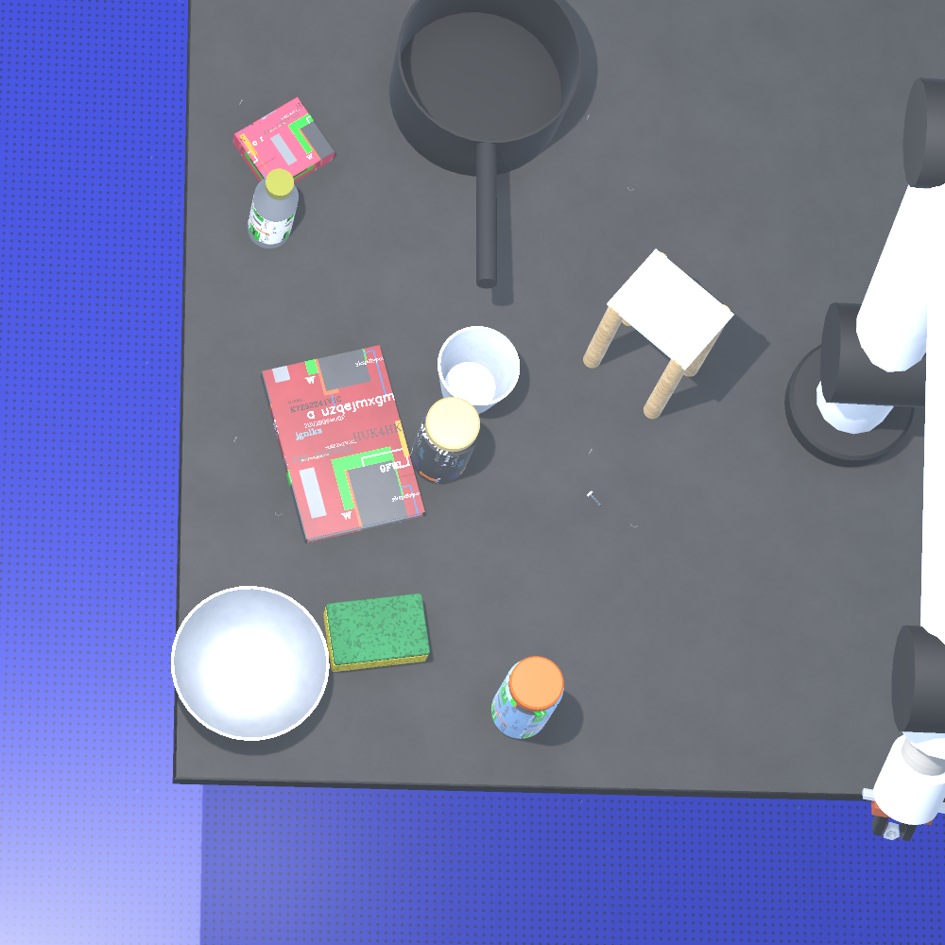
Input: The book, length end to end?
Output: 0.6 feet.
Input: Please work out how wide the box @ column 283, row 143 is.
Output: 0.3 feet.
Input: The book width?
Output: 0.4 feet.
